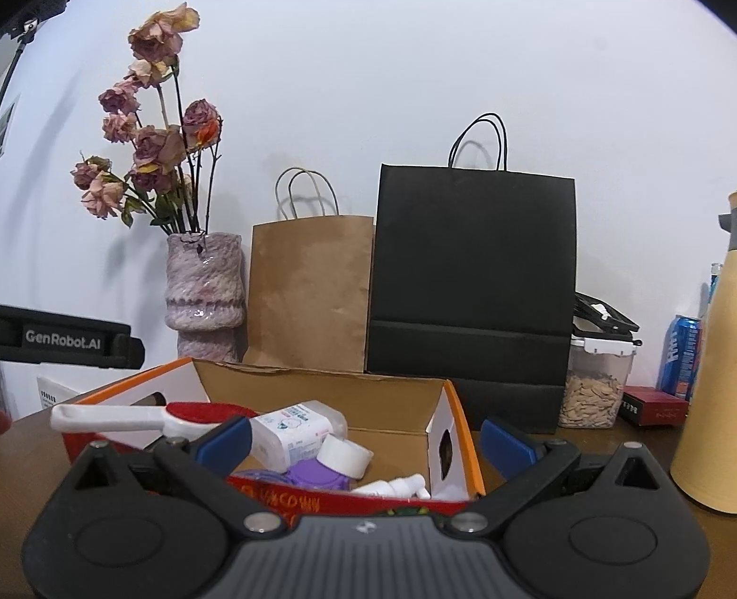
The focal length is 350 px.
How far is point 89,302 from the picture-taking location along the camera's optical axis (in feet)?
2.280

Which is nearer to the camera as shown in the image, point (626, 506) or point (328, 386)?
point (626, 506)

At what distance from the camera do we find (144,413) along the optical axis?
24.1cm

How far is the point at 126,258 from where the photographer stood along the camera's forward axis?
0.654 metres

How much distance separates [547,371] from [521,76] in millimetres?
479

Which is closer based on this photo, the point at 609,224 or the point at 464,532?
the point at 464,532

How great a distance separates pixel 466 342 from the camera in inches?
16.01

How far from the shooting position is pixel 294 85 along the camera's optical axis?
55.0cm

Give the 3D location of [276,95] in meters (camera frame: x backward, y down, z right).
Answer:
(-0.557, -0.380, -0.166)

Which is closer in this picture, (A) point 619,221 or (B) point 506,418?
(B) point 506,418

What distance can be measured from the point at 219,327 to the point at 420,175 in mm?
353

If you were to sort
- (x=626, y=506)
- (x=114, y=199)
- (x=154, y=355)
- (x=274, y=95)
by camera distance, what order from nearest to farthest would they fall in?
(x=626, y=506) → (x=114, y=199) → (x=274, y=95) → (x=154, y=355)

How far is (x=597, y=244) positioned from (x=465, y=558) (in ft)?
1.852

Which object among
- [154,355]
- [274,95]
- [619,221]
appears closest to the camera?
[619,221]

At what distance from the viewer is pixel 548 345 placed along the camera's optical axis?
38.3cm

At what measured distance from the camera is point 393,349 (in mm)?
425

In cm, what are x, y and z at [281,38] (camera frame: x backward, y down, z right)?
(-54.9, -53.1, -17.1)

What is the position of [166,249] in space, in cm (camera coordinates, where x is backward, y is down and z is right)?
(-62.7, -11.1, -40.8)

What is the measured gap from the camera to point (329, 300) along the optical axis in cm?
48.0

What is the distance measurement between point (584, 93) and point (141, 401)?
30.86 inches

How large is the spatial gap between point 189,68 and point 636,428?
1077mm

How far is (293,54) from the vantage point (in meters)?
0.546

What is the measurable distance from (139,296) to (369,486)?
2.186 feet
